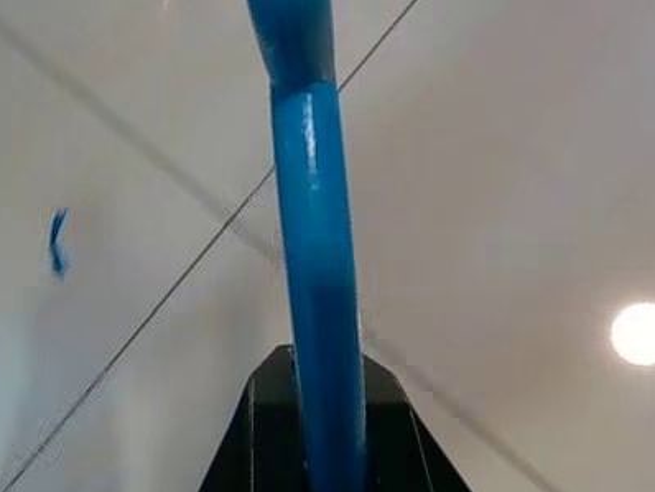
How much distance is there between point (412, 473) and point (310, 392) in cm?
1.5

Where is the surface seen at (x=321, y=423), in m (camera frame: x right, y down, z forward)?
(-0.001, 0.018, 0.068)

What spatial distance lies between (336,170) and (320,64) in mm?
11

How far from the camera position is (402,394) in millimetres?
87

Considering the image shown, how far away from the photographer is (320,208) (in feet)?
0.213

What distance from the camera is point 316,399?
6.7 centimetres

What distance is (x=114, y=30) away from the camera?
0.878 meters

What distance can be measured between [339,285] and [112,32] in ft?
2.983

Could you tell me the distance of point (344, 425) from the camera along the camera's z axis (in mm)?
68

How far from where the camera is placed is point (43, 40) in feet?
2.969

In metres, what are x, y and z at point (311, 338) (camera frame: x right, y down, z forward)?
(-0.002, 0.009, 0.066)

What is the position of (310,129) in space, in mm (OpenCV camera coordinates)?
(-2, -11, 66)

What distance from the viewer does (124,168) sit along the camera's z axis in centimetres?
84.3

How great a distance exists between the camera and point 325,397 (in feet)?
0.219

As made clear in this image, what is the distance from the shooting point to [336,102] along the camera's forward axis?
6.9 cm
